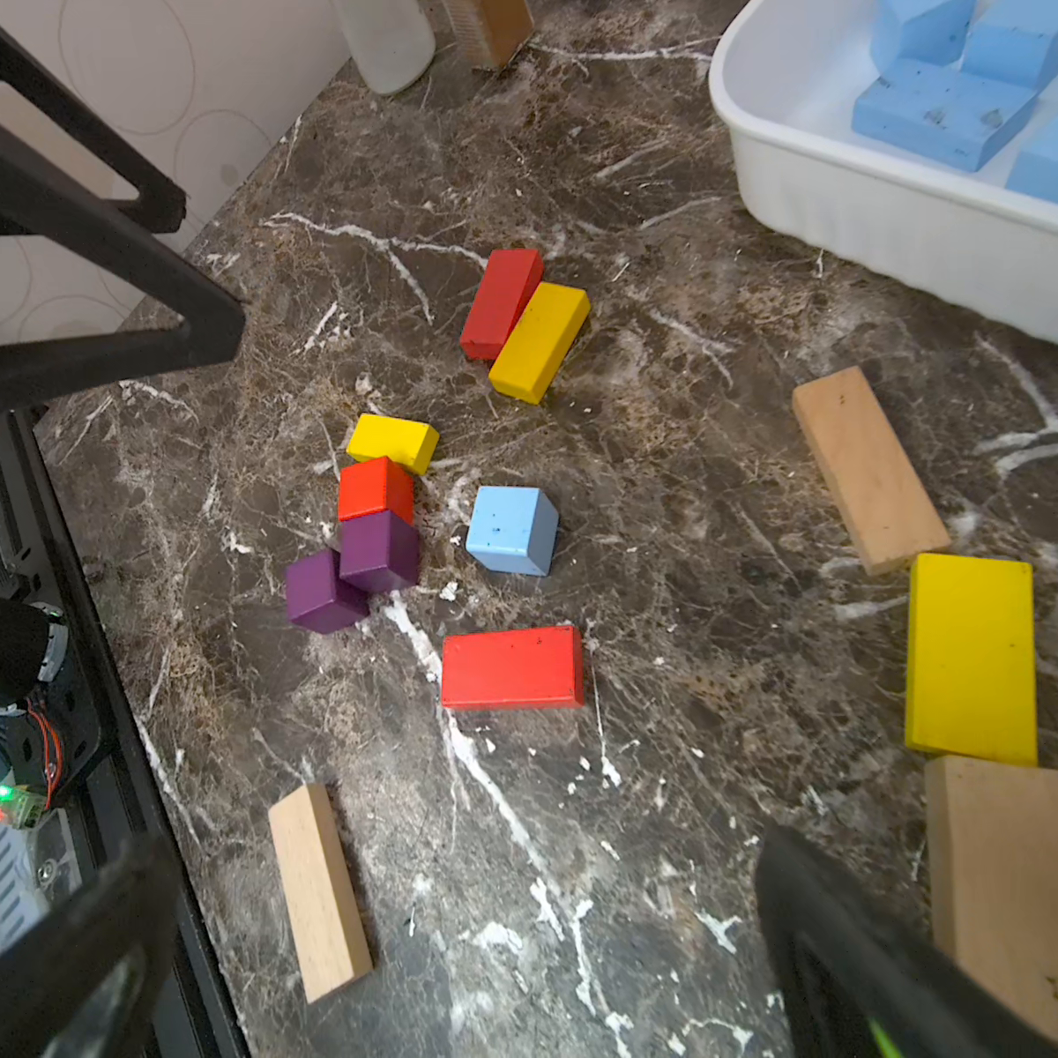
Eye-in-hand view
What camera-frame translation would place the red bar at (505, 670) exactly where the block at (893, 523) is (left/right, up/down, forward/back)? Measure in m.
0.135 m right, 0.058 m up and 0.042 m back.

The yellow bar at (523, 372): which way does the block at (893, 523) have to move to get there, right or left?
Left.

Would a robot that picked up the block at (893, 523) and carried it to the yellow bar at (523, 372) need to move it farther from the camera or closer to the camera?
Farther.

is the red bar at (505, 670) down or up from the yellow bar at (523, 372) in the photo? one word answer
Down.

